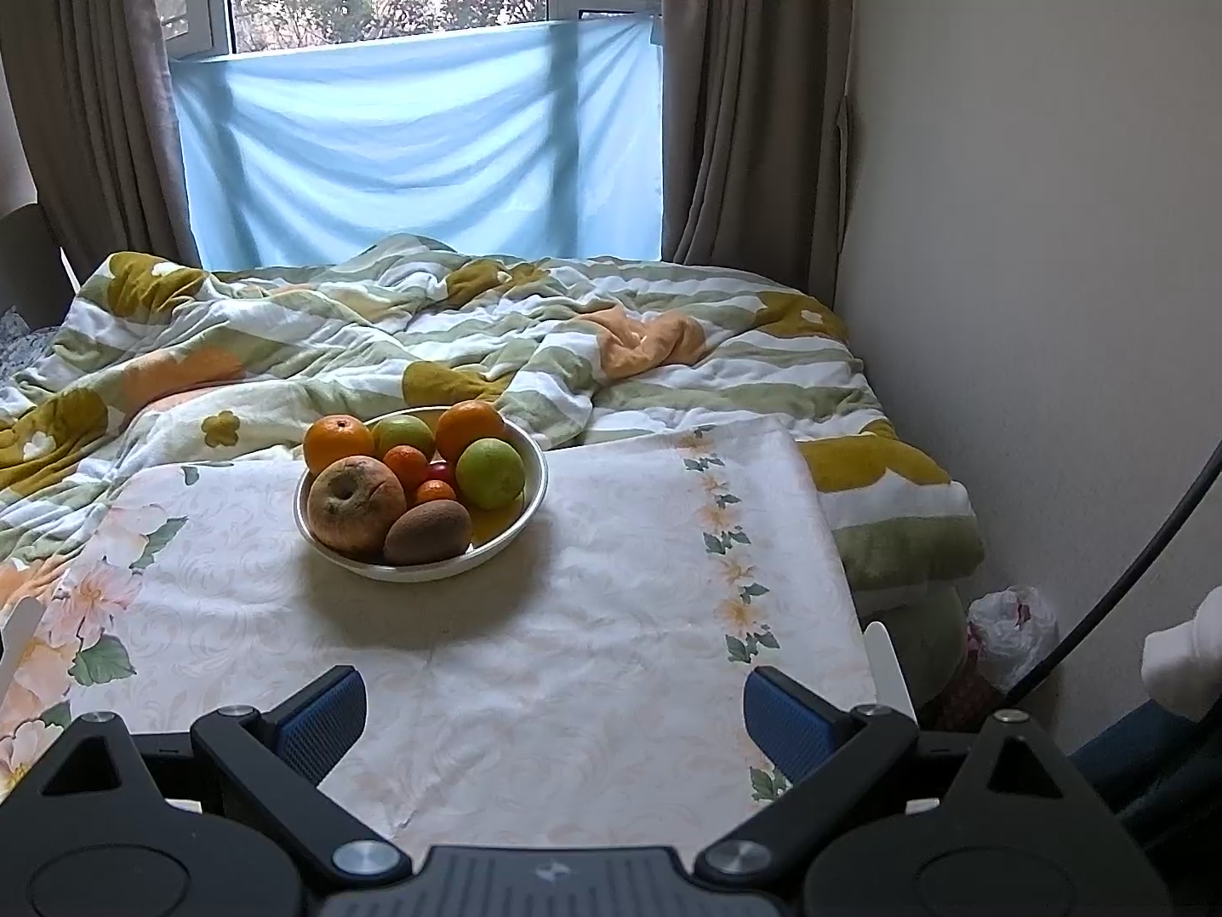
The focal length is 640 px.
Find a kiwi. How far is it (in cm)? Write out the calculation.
Pixel: (427, 532)
Opposite edges: (384, 542), (471, 523)
Apparent size = √((471 - 384)² + (542 - 523)²) = 89 px
Physical size ≈ 6.0 cm
Distance = focal length · physical size / apparent size = 640 · 6.0 / 89 = 43.1 cm
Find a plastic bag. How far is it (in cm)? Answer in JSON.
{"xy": [1010, 630], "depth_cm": 69.2}
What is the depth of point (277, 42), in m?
1.180
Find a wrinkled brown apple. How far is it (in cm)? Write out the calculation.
Pixel: (356, 502)
Opposite edges: (331, 549), (377, 460)
Apparent size = √((377 - 331)² + (549 - 460)²) = 100 px
Physical size ≈ 7.0 cm
Distance = focal length · physical size / apparent size = 640 · 7.0 / 100 = 44.8 cm
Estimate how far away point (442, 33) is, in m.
1.201
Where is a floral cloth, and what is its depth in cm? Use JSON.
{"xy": [610, 647], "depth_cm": 40.4}
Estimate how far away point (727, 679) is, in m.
0.382
